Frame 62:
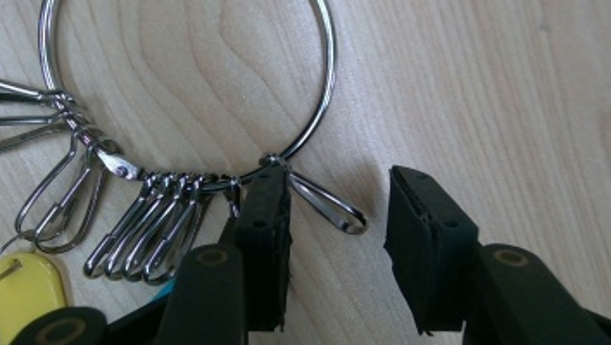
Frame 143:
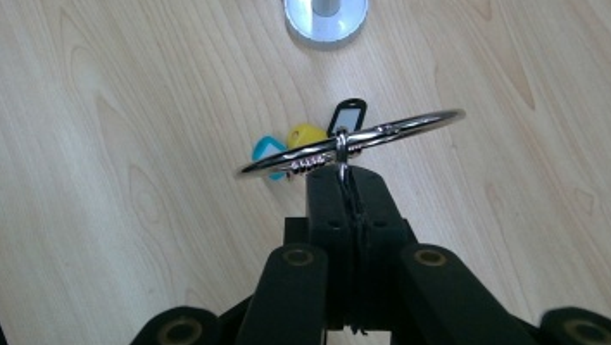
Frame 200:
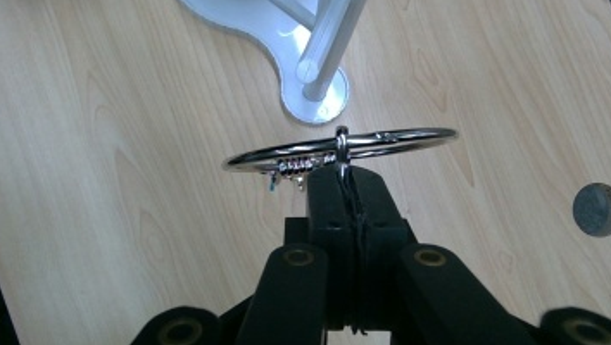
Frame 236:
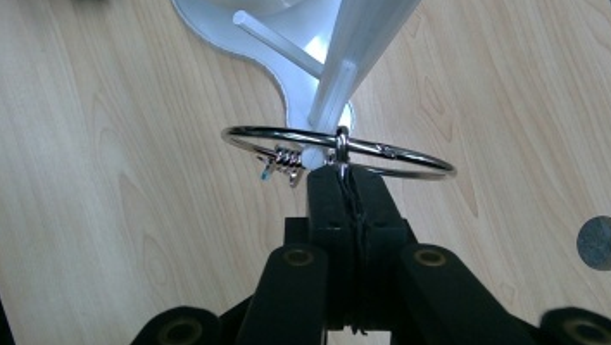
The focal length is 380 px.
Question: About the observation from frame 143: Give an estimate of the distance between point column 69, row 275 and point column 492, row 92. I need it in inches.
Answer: 12.9

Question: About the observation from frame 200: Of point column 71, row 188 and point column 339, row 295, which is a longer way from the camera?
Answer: point column 71, row 188

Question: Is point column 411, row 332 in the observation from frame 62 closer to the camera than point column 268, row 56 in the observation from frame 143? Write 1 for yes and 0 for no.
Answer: 1

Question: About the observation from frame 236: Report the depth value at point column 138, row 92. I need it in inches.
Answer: 12.7

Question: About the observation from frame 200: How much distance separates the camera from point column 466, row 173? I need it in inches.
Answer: 13.2

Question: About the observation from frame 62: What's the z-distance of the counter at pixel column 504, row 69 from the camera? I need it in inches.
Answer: 4.8

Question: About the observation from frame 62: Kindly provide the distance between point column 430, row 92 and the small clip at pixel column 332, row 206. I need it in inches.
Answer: 1.9

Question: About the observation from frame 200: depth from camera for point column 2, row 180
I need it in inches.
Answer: 12.3

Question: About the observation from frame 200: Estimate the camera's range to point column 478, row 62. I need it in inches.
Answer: 13.3

